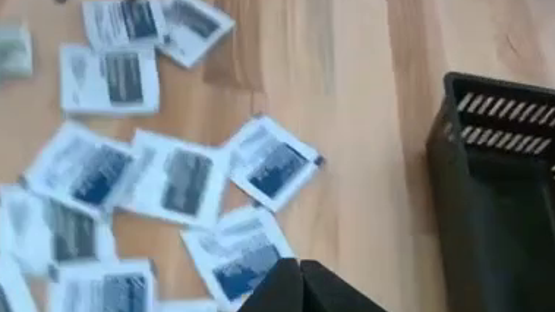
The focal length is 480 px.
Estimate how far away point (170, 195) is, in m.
0.260
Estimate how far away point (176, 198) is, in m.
0.259
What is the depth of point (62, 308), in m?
0.221
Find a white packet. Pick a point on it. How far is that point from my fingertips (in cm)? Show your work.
Where the fingertips would meet: at (299, 276), depth ~ 10.9 cm
White packet: at (199, 24), depth ~ 32.0 cm
Ahead = object depth - fingertip depth = 32.0 - 10.9 = 21.1 cm
Right of the fingertips ~ -4.7 cm
Down from the fingertips ~ -13.4 cm
Distance = sqrt(ahead**2 + right**2 + down**2) = sqrt(21.1**2 + (-4.7)**2 + (-13.4)**2) = 25.4 cm
